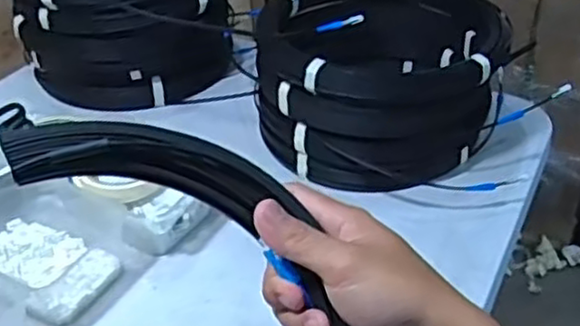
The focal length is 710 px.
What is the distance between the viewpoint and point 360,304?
14.90 inches

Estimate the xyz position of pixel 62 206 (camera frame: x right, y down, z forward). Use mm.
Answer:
(-245, 46, 793)

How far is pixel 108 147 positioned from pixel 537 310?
1438 mm

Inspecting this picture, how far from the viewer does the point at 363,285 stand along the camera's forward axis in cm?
37.7

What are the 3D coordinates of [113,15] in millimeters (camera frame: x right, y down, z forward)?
(-216, -182, 887)

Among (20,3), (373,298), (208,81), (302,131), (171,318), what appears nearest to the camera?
(373,298)

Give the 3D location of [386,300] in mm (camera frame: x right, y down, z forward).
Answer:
(51, 72, 375)

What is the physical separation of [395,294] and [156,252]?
0.407 meters

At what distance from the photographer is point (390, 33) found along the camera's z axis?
3.184 feet

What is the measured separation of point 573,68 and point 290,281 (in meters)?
1.204

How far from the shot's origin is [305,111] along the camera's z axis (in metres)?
0.771

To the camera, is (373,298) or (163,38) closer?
(373,298)

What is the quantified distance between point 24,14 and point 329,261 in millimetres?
682

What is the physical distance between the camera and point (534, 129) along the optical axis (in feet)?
2.901

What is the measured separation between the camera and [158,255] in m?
0.740

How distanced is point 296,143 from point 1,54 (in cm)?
61.6

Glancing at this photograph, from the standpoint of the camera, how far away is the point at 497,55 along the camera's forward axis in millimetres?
777

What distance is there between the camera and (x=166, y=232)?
0.729 metres

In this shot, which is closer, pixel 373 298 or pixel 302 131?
pixel 373 298

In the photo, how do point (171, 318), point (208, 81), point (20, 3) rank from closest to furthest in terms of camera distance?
point (171, 318) → point (20, 3) → point (208, 81)

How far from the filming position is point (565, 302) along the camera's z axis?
62.82 inches

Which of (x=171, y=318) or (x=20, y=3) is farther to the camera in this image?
(x=20, y=3)

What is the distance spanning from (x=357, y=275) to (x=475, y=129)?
1.601 feet
